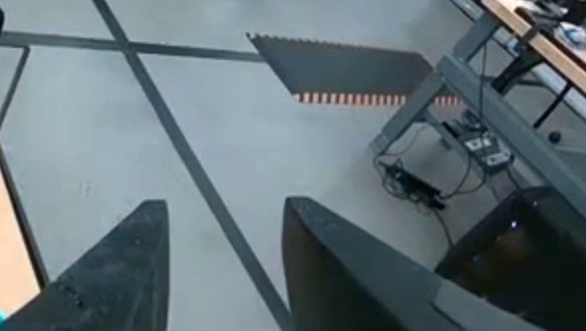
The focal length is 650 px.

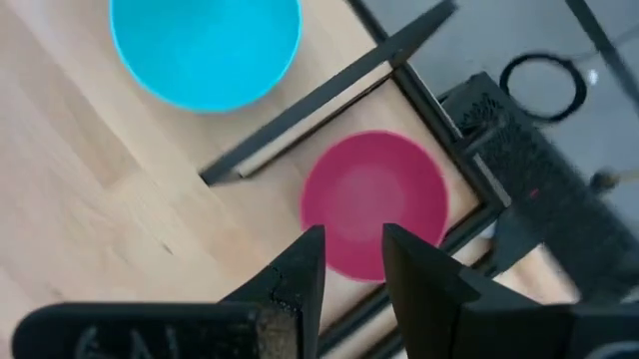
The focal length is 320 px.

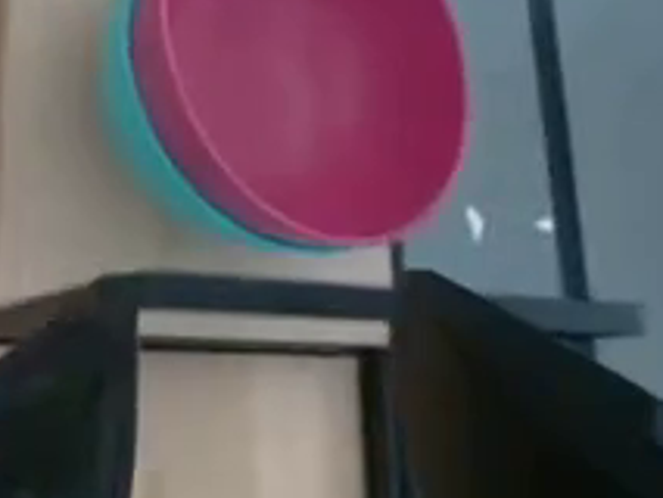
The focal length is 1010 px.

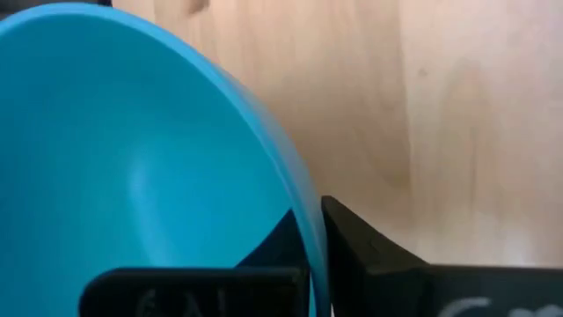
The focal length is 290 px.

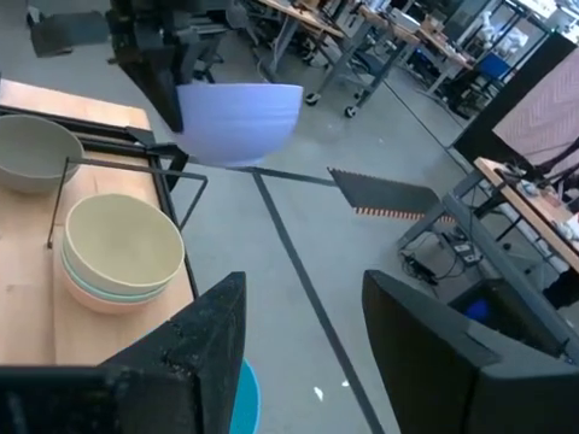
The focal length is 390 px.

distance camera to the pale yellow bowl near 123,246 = 0.54 m
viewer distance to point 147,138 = 0.84 m
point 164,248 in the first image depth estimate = 0.09 m
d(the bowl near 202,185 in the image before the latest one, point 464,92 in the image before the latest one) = 0.12 m
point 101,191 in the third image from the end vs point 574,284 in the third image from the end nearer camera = point 101,191 in the third image from the end
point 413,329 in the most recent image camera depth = 0.08 m
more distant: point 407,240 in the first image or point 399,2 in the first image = point 399,2 in the first image
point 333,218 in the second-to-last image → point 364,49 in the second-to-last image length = 0.08 m
